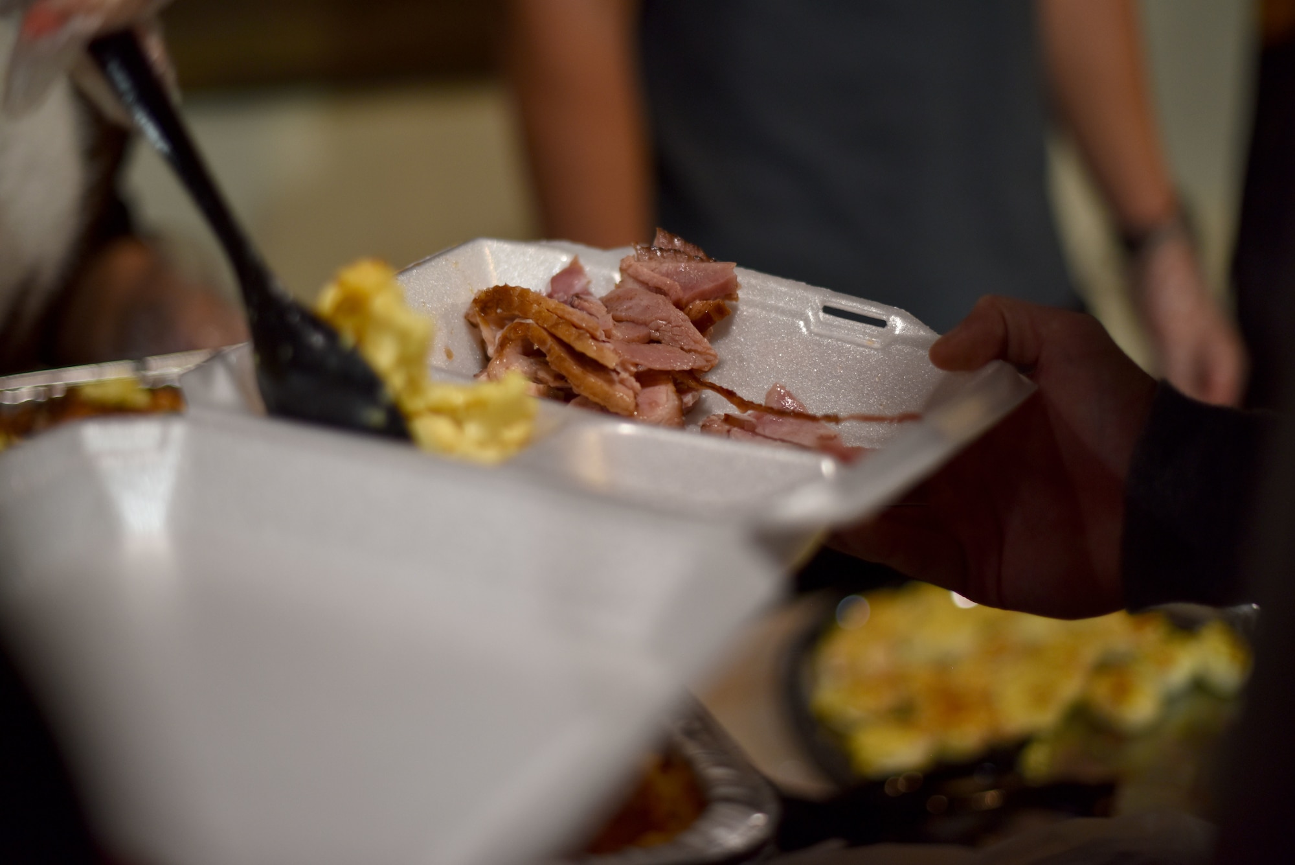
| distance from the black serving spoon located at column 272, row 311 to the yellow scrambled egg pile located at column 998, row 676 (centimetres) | 51 |
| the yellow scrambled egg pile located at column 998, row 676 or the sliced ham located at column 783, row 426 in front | sliced ham |
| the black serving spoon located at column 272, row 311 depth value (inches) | 17 |
